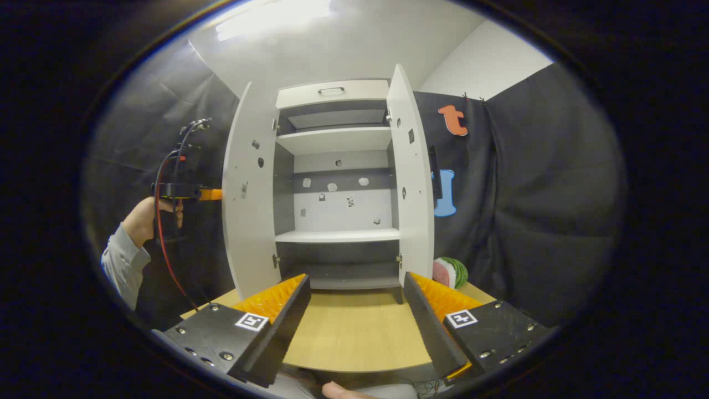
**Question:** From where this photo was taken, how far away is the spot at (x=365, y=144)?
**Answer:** ~71.8cm

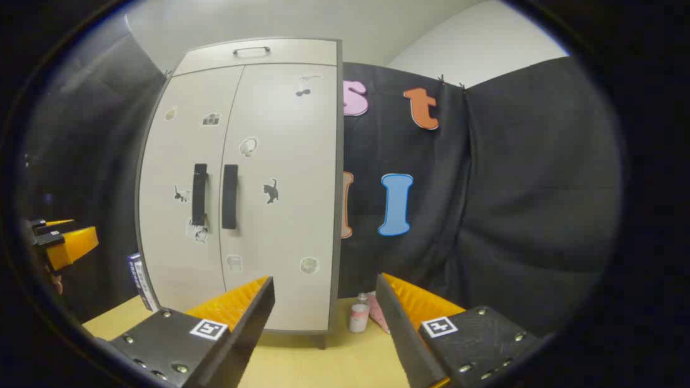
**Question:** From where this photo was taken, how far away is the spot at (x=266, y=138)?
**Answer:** ~38.6cm

